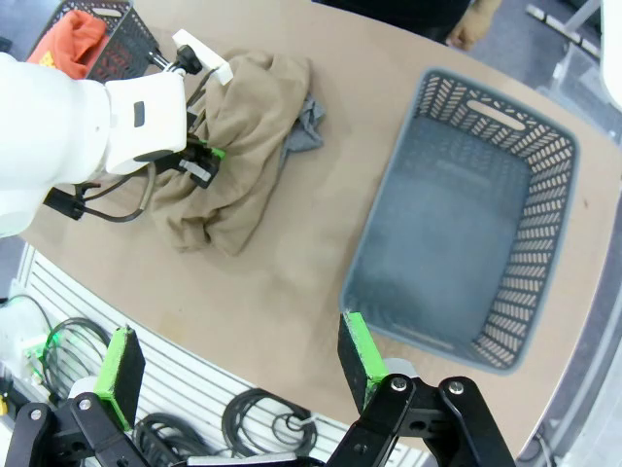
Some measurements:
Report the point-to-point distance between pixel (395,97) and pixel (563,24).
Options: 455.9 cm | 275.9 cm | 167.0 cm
167.0 cm
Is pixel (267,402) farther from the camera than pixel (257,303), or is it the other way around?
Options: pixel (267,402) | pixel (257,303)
pixel (267,402)
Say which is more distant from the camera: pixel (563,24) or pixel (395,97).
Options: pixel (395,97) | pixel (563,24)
pixel (563,24)
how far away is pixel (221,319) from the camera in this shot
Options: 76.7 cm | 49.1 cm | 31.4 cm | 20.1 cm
49.1 cm
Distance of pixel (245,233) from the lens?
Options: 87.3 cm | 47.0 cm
47.0 cm
